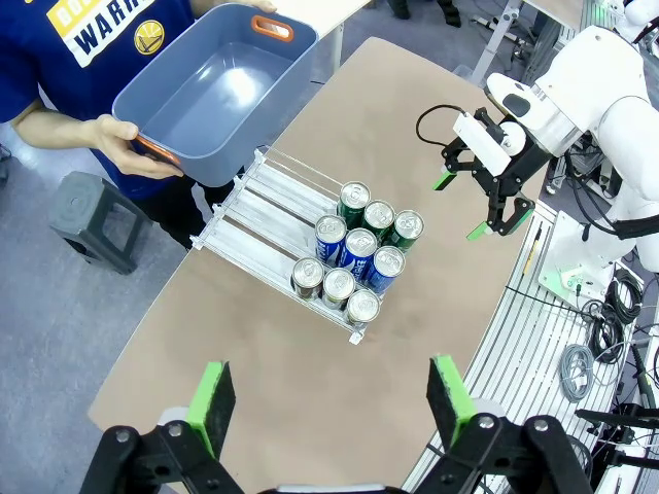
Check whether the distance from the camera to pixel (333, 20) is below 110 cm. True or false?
True.
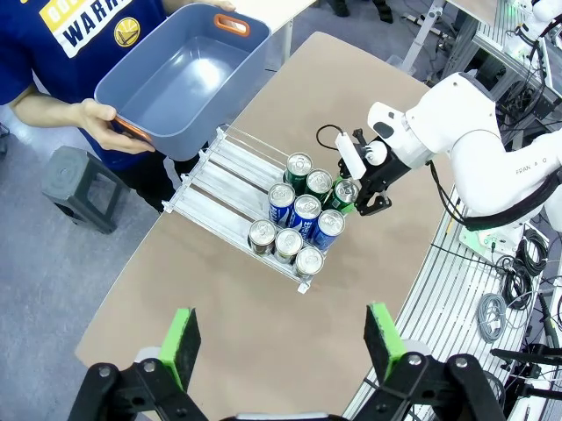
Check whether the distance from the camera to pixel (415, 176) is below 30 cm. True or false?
False.
